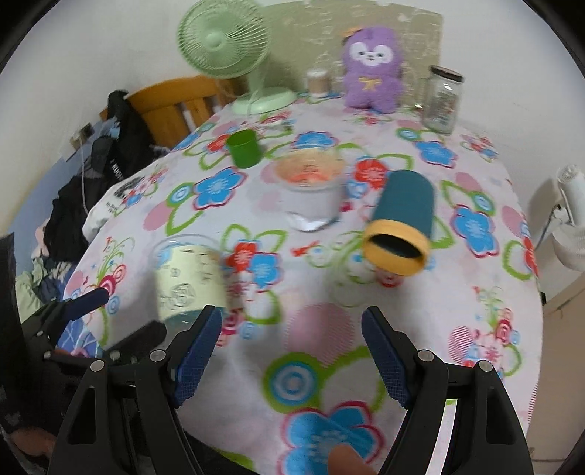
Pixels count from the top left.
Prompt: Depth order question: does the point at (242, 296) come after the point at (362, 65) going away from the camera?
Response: no

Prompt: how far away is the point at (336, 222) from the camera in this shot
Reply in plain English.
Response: It's about 25.6cm away.

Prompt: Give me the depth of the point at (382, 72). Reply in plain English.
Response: 35.9cm from the camera.

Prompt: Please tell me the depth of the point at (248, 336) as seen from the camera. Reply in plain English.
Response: Close to 19.0cm.

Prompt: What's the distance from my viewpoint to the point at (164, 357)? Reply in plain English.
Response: Somewhere near 6.7cm.

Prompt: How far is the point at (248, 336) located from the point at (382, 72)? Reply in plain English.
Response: About 52.3cm.

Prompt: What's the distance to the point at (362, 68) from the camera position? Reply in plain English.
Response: The point at (362, 68) sits about 37.0cm away.

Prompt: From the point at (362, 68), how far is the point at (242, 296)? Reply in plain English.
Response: Around 49.1cm.

